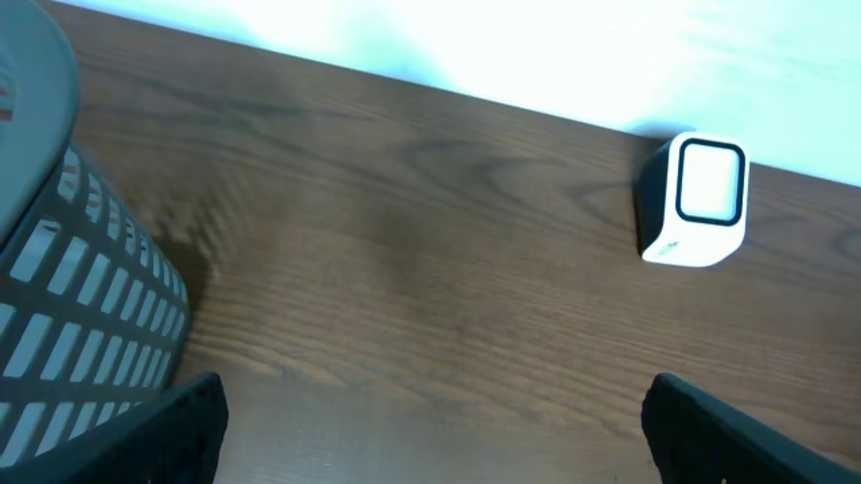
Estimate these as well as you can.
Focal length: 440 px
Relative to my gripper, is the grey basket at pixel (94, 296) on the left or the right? Left.
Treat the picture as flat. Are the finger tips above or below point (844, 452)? Above.
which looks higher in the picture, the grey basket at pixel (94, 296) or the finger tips The grey basket at pixel (94, 296).
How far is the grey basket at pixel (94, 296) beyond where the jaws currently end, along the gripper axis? Around 11.9 centimeters.
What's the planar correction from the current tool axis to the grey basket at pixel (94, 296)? 17.6 centimeters to the left; 5.3 centimeters down.
